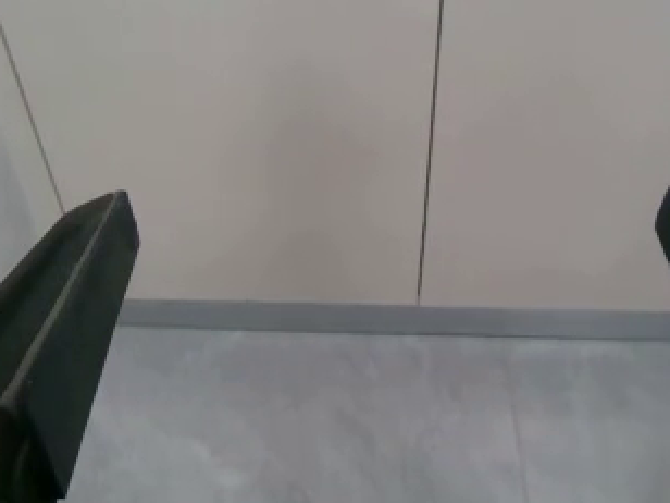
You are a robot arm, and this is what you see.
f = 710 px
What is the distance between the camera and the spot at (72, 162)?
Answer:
about 30.2 in
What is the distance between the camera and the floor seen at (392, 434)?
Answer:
about 35.3 in
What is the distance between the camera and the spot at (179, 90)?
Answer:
about 27.5 in
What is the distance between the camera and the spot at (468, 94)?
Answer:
about 26.9 in
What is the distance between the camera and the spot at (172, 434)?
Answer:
about 35.8 in
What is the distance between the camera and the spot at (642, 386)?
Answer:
about 36.8 in
